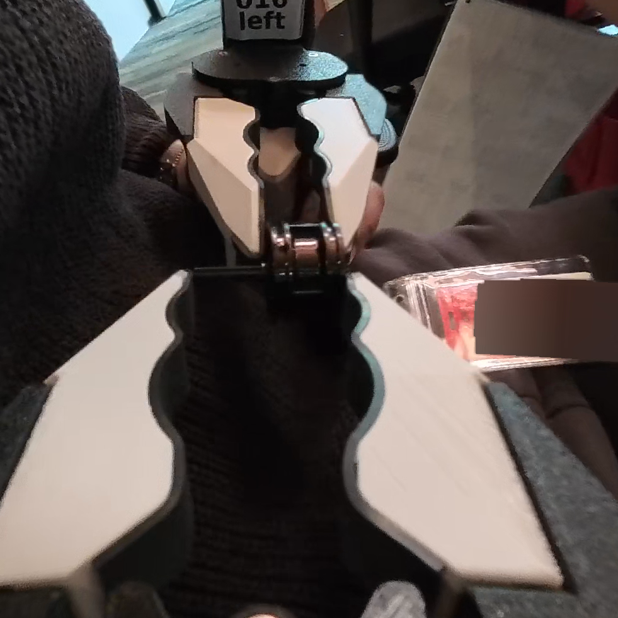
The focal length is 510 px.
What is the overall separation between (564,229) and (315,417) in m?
0.245

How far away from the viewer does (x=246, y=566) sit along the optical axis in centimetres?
14.2

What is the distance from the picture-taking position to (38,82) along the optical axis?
0.148 m

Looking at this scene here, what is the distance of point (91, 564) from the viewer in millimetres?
61

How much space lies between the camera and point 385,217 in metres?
1.059

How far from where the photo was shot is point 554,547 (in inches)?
2.64

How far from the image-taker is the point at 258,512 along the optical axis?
0.148 meters

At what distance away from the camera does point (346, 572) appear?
153mm

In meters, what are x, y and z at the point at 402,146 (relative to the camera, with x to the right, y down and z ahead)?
(0.168, -0.301, 0.983)

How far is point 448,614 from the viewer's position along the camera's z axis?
6.5 cm

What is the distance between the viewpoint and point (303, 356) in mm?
182

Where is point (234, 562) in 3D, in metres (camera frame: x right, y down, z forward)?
(-0.022, 0.074, 0.142)

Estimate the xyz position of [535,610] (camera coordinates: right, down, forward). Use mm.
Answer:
(26, 36, 60)
